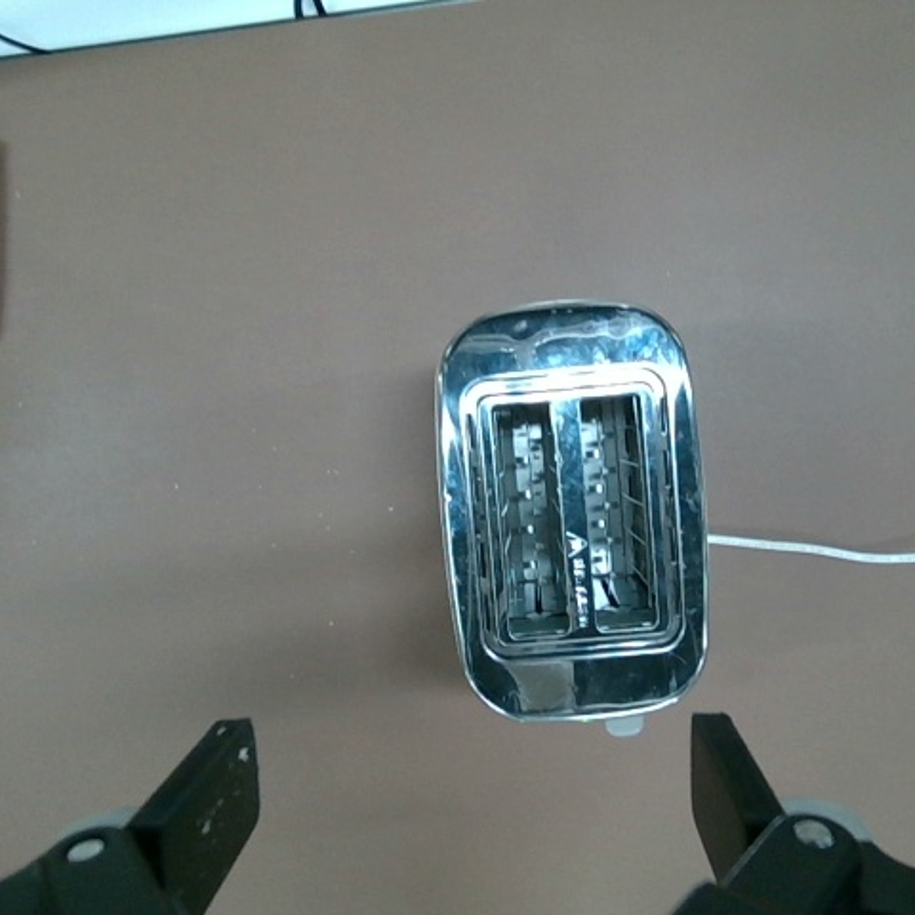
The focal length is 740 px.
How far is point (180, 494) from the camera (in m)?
0.62
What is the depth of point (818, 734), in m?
0.62
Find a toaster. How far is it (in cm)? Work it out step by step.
Location: (574, 513)
Edge pixels: (557, 304), (587, 718)
Apparent size = sqrt((587 - 557)^2 + (718 - 304)^2) = 415 px
True size ≈ 24.6 cm
Depth = focal length * true size / apparent size = 740 * 24.6 / 415 = 43.9 cm
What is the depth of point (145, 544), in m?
0.62
